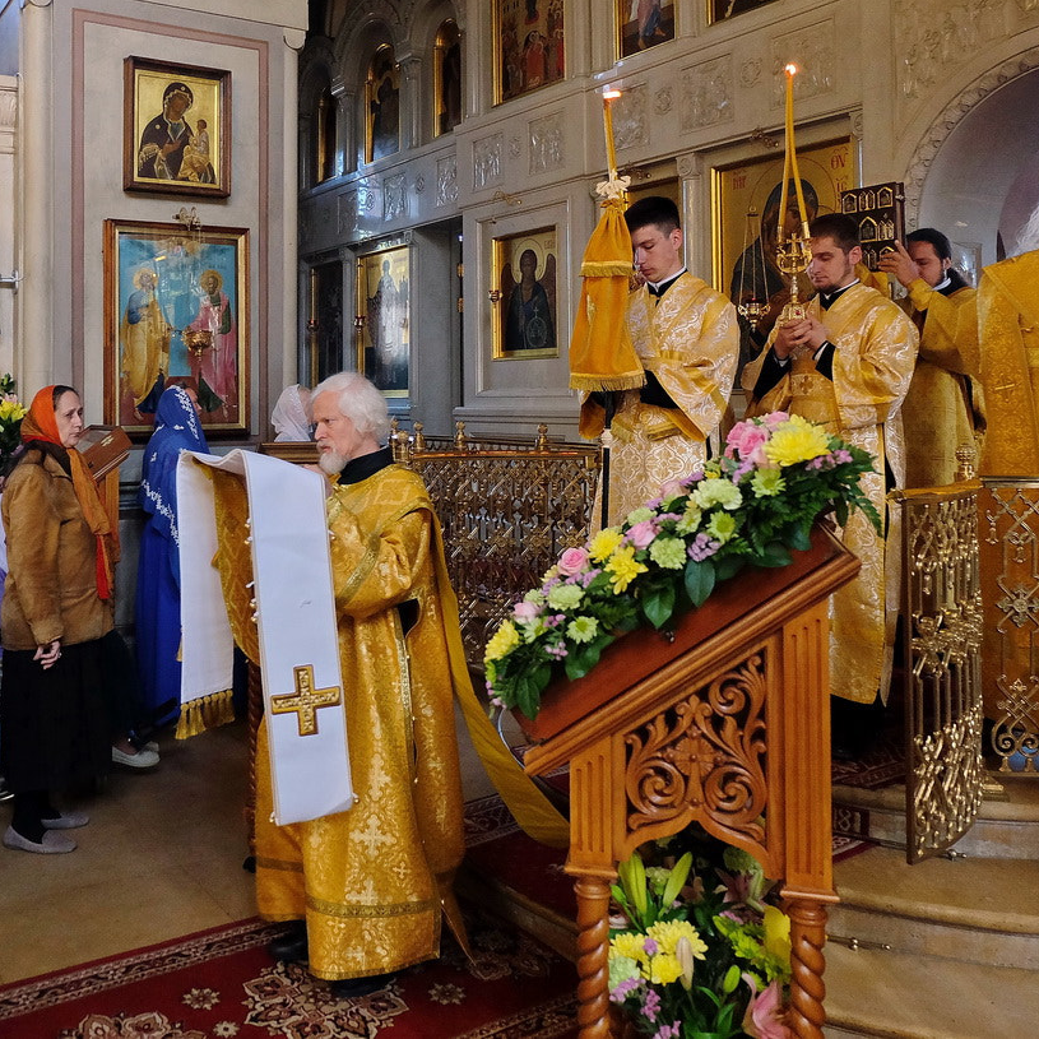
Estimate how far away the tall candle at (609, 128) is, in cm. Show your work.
Edges: (613, 88), (609, 175)
Actual span: about 23.5 cm
Apparent span = sqrt((613 - 609)^2 + (175 - 88)^2) = 87 px
Focal length: about 1120 px
Depth = focal length * actual span / apparent span = 1120 * 23.5 / 87 = 302.5 cm
